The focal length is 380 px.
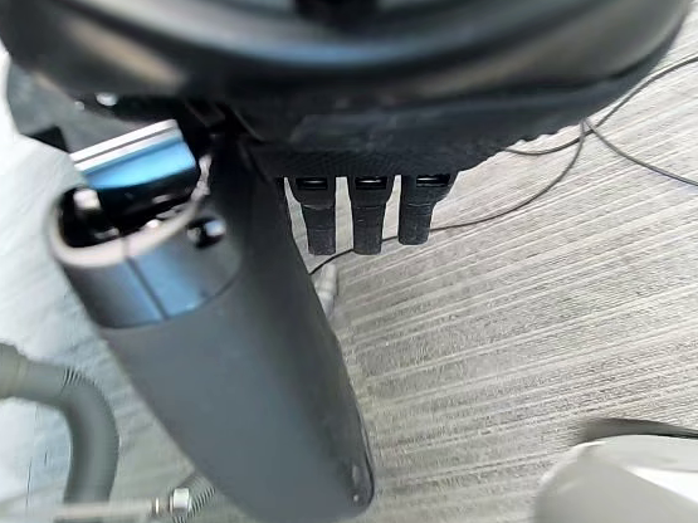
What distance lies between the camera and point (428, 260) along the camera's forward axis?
69.2 centimetres

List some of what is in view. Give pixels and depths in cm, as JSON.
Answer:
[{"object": "grey carpeted floor", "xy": [537, 338], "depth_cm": 57.8}]

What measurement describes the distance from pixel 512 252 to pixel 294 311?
0.639 m

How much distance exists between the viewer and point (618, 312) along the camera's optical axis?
0.548 m

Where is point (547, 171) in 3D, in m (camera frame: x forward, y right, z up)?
(0.657, 0.333, 0.149)

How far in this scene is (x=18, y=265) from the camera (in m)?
1.192

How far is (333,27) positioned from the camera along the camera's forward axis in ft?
0.136

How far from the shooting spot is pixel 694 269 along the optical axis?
1.733 feet

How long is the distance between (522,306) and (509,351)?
0.244 feet

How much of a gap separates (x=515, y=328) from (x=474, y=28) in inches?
24.36

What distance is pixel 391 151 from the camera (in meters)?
0.074

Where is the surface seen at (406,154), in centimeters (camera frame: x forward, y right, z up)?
(7.9, 1.2, 2.2)

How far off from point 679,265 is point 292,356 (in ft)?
2.195

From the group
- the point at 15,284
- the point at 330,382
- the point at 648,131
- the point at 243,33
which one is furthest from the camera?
the point at 15,284

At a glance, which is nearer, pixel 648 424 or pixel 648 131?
pixel 648 424

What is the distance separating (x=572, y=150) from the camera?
2.139ft

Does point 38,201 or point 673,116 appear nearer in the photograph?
point 673,116

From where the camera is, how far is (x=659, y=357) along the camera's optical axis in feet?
1.679
